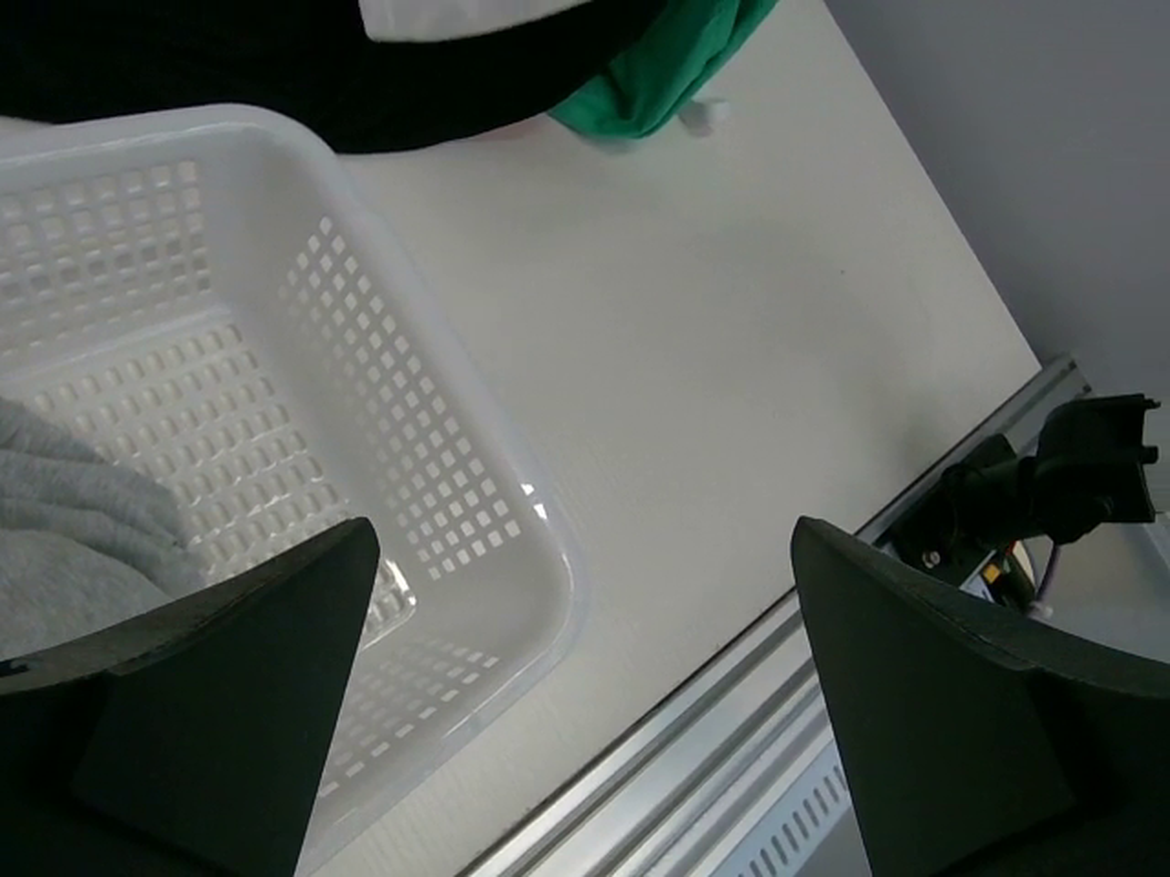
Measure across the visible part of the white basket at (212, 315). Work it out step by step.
Physical span ~ 26.4 cm
Edge pixels: (78, 127), (465, 740)
Span in the image = sqrt((465 - 78)**2 + (740 - 127)**2) = 725 px
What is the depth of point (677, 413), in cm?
49.1
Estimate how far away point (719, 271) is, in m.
0.553
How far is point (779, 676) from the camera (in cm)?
46.2
